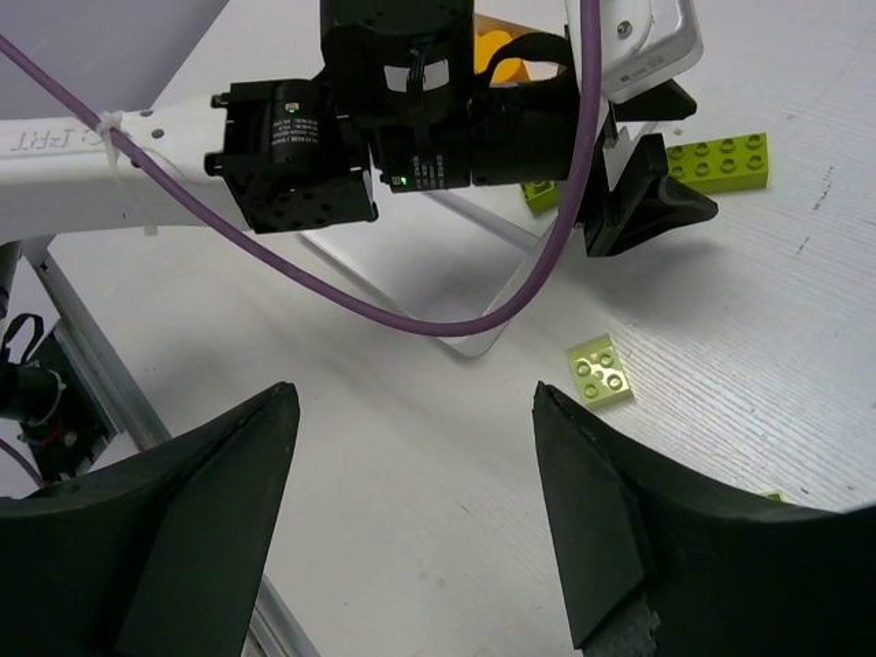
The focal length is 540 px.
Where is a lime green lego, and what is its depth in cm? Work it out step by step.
Position in the image: (734, 163)
Endpoints: (716, 139), (723, 192)
Span in the image = sqrt((723 - 716)^2 + (192 - 139)^2) = 53 px
Real span ≈ 3.7 cm
Distance from the camera = focal length * real span / span in the image = 540 * 3.7 / 53 = 37.7 cm
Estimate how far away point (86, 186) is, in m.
0.289
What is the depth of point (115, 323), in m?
0.649
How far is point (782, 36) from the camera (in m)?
0.396
